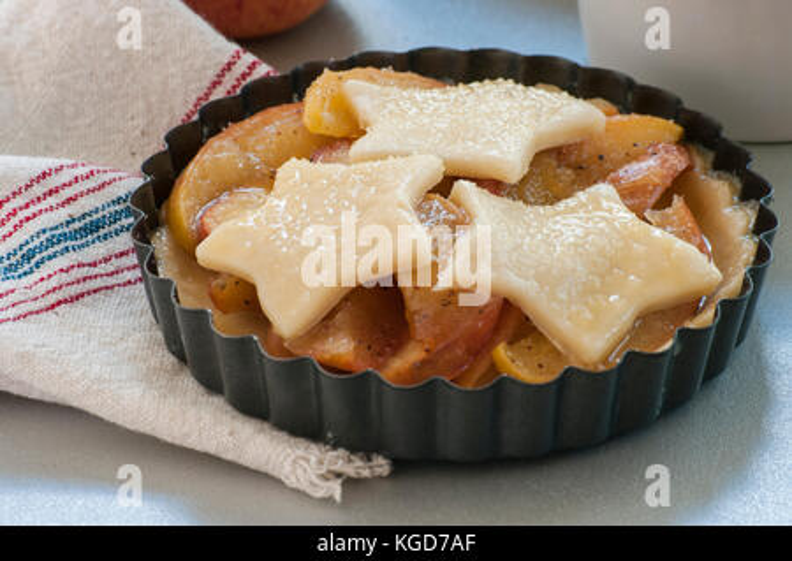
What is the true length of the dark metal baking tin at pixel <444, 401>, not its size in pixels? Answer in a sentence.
The longest side of the dark metal baking tin at pixel <444, 401> is approximately 0.115 m.
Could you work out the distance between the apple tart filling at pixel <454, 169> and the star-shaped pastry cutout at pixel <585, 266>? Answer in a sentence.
The distance separating the apple tart filling at pixel <454, 169> and the star-shaped pastry cutout at pixel <585, 266> is roughly 0.039 m.
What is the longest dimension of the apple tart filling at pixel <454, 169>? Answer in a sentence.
The length of the apple tart filling at pixel <454, 169> is about 0.119 m.
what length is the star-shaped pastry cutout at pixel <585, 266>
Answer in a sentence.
The estimate for the length of the star-shaped pastry cutout at pixel <585, 266> is 0.053 m.
